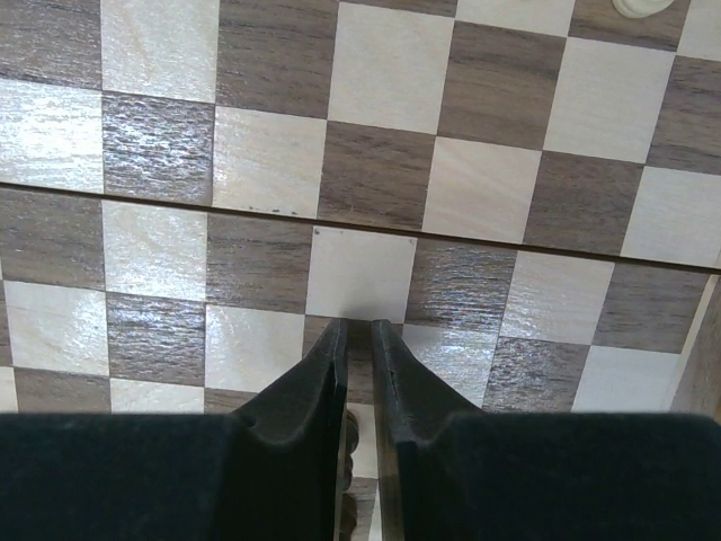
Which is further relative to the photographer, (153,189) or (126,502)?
(153,189)

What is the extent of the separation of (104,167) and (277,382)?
8.7 cm

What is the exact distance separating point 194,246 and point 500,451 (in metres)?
0.128

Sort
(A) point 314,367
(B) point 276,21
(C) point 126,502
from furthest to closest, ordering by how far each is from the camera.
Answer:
(B) point 276,21, (A) point 314,367, (C) point 126,502

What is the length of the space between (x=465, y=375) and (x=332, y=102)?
0.094 m

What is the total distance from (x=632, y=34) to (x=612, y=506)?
13.9 cm

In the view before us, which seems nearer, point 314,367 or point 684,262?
point 314,367

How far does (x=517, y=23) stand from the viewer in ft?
0.422

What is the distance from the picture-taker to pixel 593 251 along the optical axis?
5.77 inches

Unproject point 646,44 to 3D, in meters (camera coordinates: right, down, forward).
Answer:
(0.077, -0.061, 0.130)

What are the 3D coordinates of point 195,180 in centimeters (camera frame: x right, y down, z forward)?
(-4.7, -2.5, 14.0)

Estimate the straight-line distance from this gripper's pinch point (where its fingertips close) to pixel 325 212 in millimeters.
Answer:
37

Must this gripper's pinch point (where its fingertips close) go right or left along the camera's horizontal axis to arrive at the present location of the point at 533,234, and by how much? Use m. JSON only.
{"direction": "right", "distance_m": 0.052}

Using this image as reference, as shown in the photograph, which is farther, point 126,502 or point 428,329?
point 428,329

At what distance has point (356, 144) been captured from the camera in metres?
0.137

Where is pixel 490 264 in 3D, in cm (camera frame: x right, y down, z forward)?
(3.9, -0.2, 14.7)

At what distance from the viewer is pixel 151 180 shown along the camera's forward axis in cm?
14.0

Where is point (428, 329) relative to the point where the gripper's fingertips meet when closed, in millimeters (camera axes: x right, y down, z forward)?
(22, 1, 4)

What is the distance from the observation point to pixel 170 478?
0.103 ft

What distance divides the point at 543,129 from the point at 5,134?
0.490 ft

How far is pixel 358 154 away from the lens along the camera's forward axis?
13.8 centimetres

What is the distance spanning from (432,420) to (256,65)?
0.339 feet

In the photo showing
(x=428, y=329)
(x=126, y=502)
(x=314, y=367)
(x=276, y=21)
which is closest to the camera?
(x=126, y=502)

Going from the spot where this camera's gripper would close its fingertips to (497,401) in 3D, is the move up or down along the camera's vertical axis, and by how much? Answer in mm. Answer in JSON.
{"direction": "down", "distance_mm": 26}

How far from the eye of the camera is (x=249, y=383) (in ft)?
0.521

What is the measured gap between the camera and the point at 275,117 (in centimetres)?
13.5

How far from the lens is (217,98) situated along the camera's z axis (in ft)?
0.437
